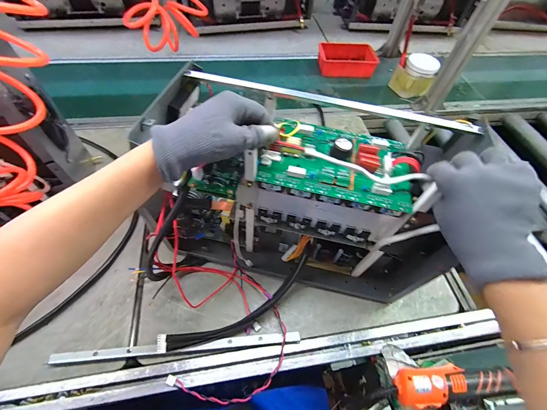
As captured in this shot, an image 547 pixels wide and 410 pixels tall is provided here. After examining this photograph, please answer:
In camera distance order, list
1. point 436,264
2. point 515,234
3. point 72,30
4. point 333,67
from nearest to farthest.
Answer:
1. point 515,234
2. point 436,264
3. point 333,67
4. point 72,30

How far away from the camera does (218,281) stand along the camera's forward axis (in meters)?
0.518

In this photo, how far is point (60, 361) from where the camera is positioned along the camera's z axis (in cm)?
43.2

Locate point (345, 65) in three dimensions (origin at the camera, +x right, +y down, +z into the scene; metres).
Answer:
(0.251, -0.488, 0.935)

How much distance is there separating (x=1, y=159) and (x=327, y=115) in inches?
29.77

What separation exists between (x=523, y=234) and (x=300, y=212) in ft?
0.835

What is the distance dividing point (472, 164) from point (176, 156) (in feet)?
0.974

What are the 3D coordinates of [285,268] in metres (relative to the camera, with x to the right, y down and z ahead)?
(0.023, 0.125, 0.528)

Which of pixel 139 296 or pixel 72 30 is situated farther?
pixel 72 30

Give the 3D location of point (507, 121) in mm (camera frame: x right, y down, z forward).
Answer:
(835, -297, 957)

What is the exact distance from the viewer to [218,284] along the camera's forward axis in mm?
515

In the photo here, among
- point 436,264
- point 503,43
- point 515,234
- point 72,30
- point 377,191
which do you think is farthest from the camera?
point 503,43

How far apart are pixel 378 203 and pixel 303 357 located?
29.6 centimetres

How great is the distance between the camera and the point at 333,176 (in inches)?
13.92

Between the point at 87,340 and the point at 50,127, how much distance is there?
14.64 inches

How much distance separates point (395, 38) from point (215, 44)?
0.691 meters

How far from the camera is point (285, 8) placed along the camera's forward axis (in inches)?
43.77

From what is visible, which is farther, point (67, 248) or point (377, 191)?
point (377, 191)

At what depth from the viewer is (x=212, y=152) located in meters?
0.268

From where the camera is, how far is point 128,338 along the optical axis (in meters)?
0.461

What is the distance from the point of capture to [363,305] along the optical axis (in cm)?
51.8

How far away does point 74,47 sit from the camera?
108.3cm

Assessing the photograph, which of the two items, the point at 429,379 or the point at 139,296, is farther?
the point at 139,296
